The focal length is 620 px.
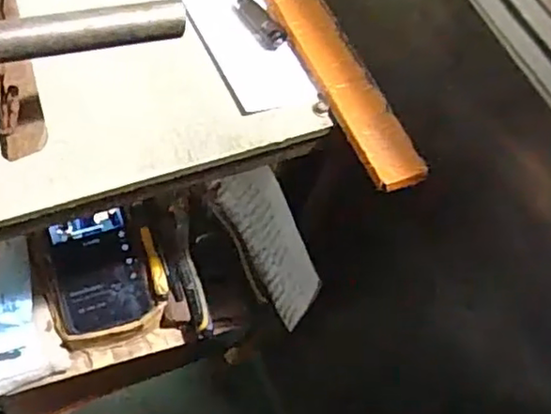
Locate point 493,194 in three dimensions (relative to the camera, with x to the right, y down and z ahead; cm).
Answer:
(22.2, -1.2, 69.6)

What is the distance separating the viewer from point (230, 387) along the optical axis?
42.57 inches

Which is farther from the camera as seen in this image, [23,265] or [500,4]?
[23,265]

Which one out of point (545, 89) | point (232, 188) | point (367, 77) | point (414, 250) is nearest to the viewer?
point (545, 89)

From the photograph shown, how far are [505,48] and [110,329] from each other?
374mm

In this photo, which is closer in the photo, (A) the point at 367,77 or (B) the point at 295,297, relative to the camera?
(A) the point at 367,77

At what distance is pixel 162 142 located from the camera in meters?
0.393

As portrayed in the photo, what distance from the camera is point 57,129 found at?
1.247 ft

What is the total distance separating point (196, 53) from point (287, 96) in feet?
0.231

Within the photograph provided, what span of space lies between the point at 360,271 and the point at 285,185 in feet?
0.957

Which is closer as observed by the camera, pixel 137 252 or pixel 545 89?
pixel 545 89

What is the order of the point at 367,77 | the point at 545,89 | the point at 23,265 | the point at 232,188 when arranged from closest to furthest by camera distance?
the point at 545,89
the point at 367,77
the point at 23,265
the point at 232,188

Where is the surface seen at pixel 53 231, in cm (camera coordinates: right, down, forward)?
(-19.9, 2.2, 53.6)

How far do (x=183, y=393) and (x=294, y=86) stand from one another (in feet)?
2.636

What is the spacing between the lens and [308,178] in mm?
593

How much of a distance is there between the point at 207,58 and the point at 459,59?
0.565ft

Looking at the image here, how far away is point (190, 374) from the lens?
3.624 feet

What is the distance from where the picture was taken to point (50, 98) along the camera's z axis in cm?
38.9

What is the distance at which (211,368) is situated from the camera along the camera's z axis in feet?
3.609

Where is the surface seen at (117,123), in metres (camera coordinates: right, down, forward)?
(-0.103, -0.054, 0.394)

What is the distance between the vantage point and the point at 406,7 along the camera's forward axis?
491 millimetres

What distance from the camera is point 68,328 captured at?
0.530m

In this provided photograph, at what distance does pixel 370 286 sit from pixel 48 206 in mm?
558
